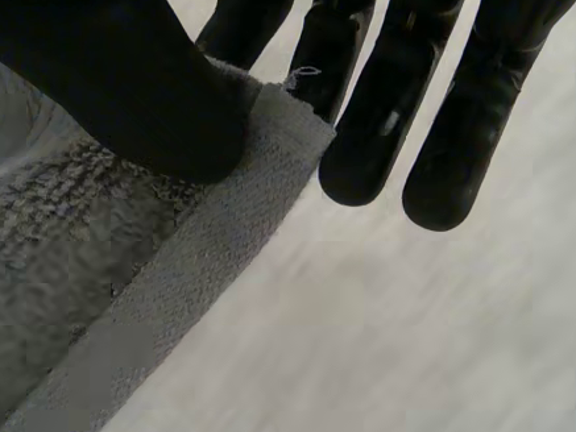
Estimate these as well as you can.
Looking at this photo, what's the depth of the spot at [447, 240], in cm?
Approximately 55.8 centimetres.
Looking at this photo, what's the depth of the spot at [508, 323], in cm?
Approximately 53.6 centimetres.
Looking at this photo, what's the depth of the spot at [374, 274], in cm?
Approximately 55.5 centimetres.
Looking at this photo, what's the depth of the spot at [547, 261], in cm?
Approximately 54.8 centimetres.
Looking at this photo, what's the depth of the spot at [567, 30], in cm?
Approximately 60.2 centimetres.
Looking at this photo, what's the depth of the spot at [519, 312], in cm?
Approximately 53.8 centimetres.
